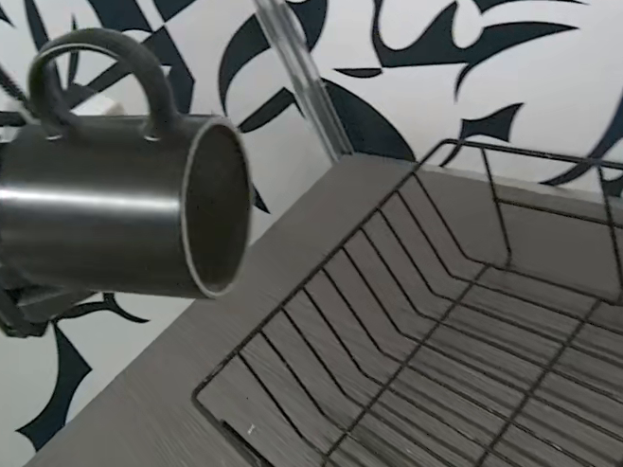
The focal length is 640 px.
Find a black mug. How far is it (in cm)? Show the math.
Position in the image: (119, 194)
Edges: (4, 153), (249, 170)
Size in pixels = √((249 − 4)² + (170 − 153)²) = 246 px
Actual size ≈ 11.4 cm
Distance from the camera = focal length × actual size ÷ size in pixels = 640 × 11.4 ÷ 246 = 29.7 cm
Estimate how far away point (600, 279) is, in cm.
55.2
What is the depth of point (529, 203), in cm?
66.9
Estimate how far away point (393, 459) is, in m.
0.51
